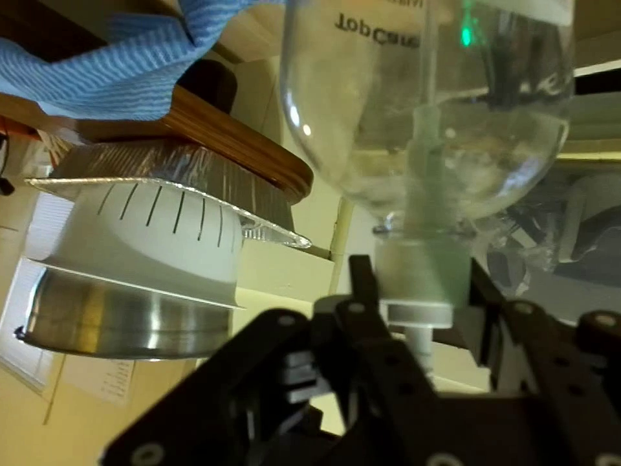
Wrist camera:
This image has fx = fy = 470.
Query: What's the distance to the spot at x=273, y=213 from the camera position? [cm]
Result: 56.6
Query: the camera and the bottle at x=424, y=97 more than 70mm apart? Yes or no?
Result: yes
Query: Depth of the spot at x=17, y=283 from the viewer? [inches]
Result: 102.9
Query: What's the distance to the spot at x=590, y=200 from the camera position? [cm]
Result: 67.8
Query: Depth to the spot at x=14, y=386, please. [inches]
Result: 94.0
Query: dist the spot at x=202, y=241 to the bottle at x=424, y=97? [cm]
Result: 43.9
